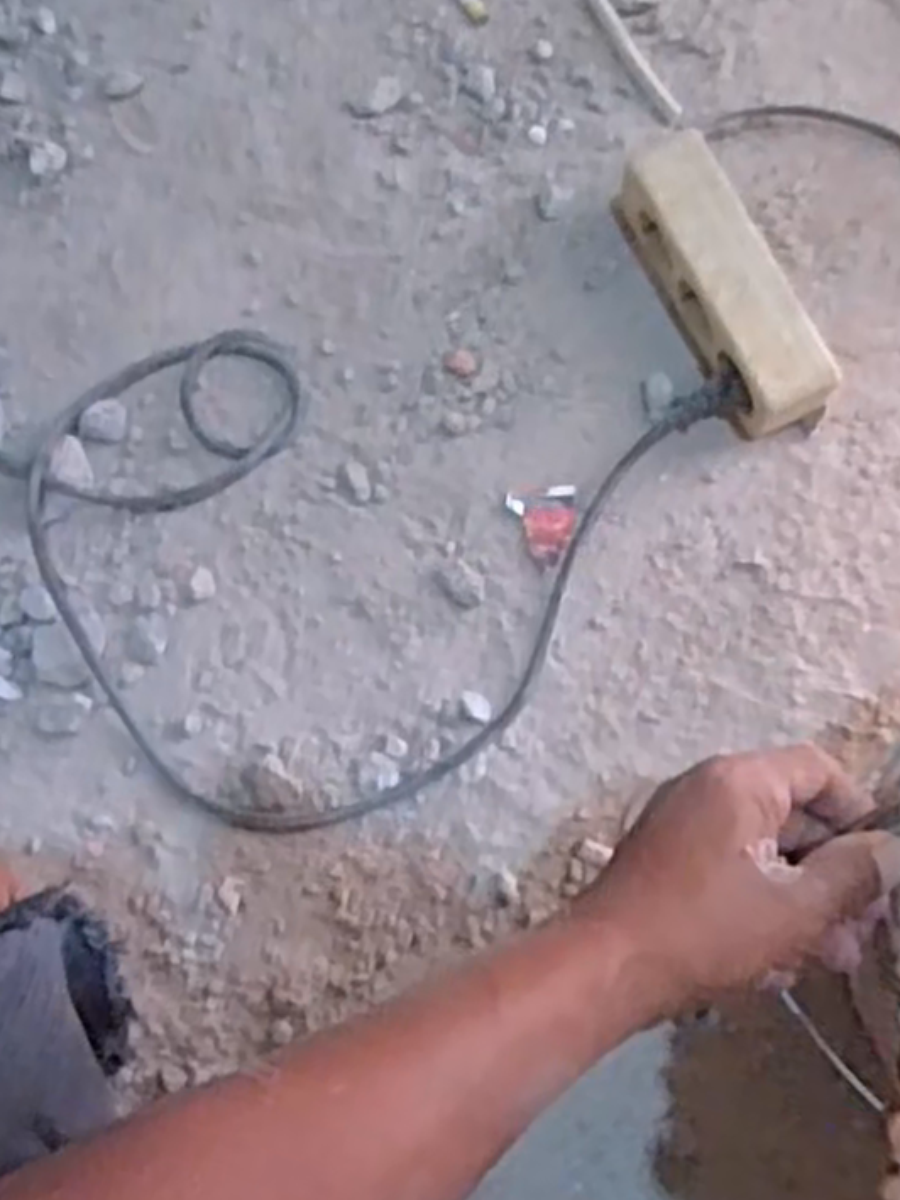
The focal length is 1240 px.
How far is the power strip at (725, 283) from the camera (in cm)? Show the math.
Opposite edges: (647, 143), (812, 425)
True size: about 17.2 cm
Size in pixels = sqrt((812 - 647)^2 + (425 - 143)^2) = 327 px
Depth = focal length * true size / size in pixels = 1240 * 17.2 / 327 = 65.2 cm
